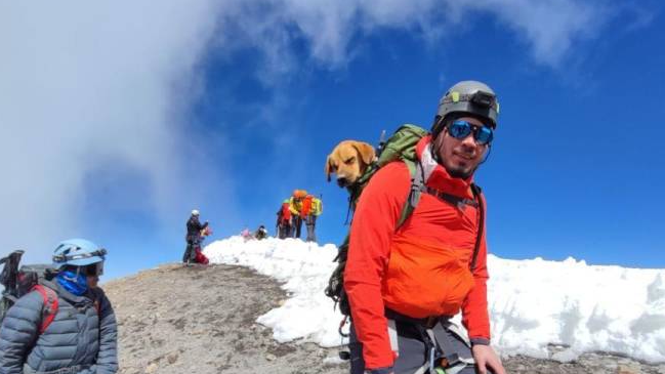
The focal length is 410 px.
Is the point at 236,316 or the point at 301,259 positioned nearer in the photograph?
the point at 236,316

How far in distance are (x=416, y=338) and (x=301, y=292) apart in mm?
9610

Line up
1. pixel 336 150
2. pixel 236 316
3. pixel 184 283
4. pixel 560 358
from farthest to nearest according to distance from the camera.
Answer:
1. pixel 184 283
2. pixel 236 316
3. pixel 560 358
4. pixel 336 150

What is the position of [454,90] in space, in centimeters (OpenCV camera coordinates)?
(86, -68, 283)

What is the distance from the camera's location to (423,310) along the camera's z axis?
98.3 inches

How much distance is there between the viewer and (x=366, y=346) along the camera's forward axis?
2.33 m

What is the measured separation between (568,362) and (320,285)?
7.08 meters

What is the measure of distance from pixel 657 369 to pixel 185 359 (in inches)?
330

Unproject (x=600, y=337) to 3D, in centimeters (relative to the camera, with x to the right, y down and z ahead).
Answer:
(402, 225, 582)

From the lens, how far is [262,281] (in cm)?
1439

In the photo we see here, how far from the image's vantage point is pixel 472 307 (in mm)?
2972

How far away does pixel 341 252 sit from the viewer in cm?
307

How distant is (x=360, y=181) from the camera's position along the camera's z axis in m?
3.20

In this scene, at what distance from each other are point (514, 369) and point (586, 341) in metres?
1.22

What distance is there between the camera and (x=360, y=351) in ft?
8.51

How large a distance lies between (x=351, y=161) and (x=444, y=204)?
0.83 m

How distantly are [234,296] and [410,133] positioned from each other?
432 inches

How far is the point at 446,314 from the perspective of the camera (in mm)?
2675

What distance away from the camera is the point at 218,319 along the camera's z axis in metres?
10.9

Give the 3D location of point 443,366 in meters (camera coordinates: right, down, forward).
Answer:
(0.72, 1.16, 2.58)

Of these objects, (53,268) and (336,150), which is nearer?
(336,150)

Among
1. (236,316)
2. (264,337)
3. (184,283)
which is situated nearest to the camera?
(264,337)

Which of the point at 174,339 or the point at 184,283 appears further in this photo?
the point at 184,283
